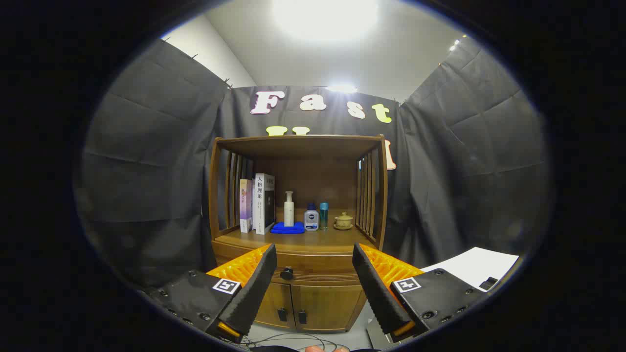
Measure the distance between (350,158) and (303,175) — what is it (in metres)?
0.252

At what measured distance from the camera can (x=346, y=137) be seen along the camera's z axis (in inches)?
18.14

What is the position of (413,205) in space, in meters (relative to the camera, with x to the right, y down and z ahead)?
(0.701, 0.188, 1.004)

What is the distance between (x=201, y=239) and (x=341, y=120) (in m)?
1.593

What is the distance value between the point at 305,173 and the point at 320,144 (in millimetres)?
297

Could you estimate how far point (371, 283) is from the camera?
84mm

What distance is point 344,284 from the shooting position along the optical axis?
401 millimetres

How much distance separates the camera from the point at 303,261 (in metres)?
0.415

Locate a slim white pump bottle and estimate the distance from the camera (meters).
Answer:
(289, 209), 0.683 meters

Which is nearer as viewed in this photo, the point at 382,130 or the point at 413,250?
the point at 413,250

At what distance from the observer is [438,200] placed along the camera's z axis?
84.7 centimetres

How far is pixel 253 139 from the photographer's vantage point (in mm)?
472

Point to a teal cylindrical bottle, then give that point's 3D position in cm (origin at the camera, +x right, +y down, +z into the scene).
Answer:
(323, 216), at (2.7, 16.9, 68.4)

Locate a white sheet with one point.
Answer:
(477,266)

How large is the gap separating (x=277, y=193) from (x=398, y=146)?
116.8 cm

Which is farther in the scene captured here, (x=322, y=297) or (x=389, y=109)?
(x=389, y=109)

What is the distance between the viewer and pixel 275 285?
15.67 inches

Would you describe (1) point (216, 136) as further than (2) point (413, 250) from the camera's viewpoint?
Yes

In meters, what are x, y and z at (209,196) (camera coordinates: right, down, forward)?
(-0.362, 0.053, 0.449)

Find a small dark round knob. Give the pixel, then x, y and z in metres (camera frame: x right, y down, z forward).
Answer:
[287, 273], at (-0.083, 0.286, 0.369)

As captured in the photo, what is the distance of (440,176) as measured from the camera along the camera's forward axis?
34.60 inches

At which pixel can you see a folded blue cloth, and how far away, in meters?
(283, 229), 0.615 meters
